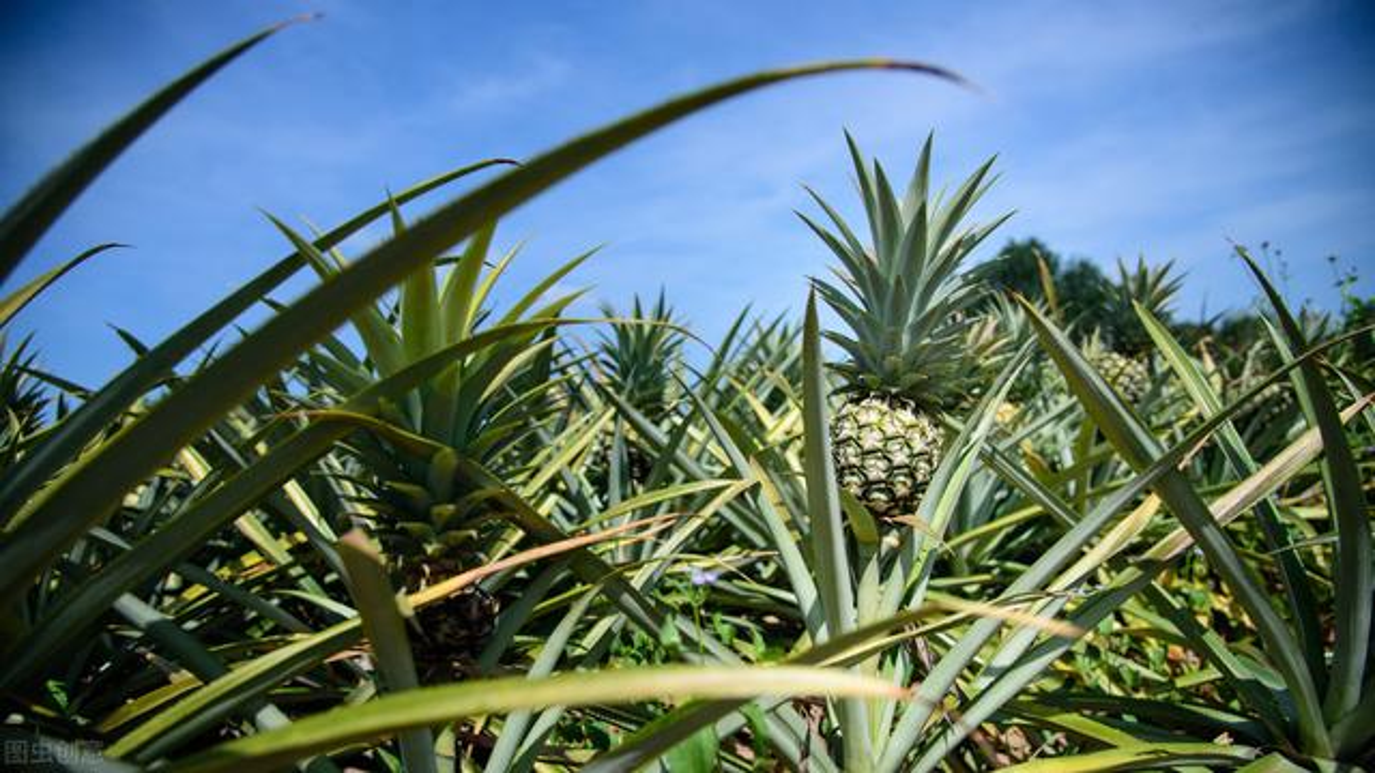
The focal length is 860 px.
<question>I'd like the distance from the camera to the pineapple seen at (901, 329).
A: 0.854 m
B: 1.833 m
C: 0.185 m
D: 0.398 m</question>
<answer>A</answer>
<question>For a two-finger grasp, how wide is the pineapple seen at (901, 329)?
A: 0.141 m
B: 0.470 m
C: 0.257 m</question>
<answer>A</answer>
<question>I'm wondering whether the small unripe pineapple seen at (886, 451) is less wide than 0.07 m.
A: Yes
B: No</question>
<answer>B</answer>
